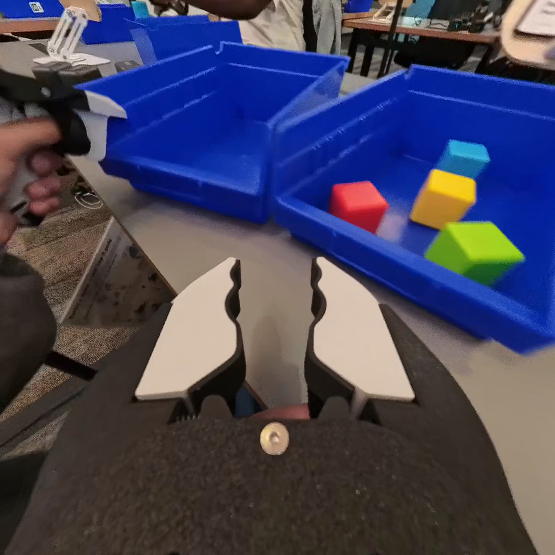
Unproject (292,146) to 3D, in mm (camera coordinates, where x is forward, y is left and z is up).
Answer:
(191, -12, 107)

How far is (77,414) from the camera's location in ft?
0.186

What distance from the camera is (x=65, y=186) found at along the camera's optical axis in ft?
5.230

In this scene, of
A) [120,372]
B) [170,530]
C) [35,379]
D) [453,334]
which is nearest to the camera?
[170,530]

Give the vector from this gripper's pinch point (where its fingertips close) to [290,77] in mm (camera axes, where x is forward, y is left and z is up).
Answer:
(224, -22, 305)

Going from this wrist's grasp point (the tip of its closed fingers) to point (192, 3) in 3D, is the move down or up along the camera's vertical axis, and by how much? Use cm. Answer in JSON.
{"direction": "up", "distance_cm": 87.8}

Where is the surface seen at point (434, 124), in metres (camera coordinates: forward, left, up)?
(0.321, -0.217, 0.211)

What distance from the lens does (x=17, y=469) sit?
0.205 m

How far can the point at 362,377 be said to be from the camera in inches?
2.58

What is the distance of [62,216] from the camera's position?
138.6 cm

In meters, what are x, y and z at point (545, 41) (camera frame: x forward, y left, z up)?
(0.270, -0.311, 0.274)

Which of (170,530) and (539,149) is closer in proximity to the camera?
(170,530)

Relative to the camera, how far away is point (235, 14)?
0.821 m

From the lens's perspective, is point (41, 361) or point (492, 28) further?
point (492, 28)

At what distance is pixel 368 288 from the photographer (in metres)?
0.210

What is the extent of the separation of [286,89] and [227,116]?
112 millimetres

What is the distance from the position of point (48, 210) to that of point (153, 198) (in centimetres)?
10.0

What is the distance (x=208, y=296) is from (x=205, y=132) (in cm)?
38.9

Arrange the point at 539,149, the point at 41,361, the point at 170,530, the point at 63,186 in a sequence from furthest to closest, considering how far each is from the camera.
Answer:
the point at 63,186
the point at 539,149
the point at 41,361
the point at 170,530

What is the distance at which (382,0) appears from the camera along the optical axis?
6.488ft

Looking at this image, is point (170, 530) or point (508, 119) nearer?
point (170, 530)

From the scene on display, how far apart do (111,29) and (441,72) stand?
56.50 inches

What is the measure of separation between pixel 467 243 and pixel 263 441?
0.211 meters

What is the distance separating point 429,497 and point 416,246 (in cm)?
24.2

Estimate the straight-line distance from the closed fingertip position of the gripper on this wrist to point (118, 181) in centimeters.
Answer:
29.9

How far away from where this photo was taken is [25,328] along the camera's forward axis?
7.84 inches

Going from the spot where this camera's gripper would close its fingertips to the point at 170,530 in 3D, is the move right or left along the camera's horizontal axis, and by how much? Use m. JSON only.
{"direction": "left", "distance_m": 0.017}
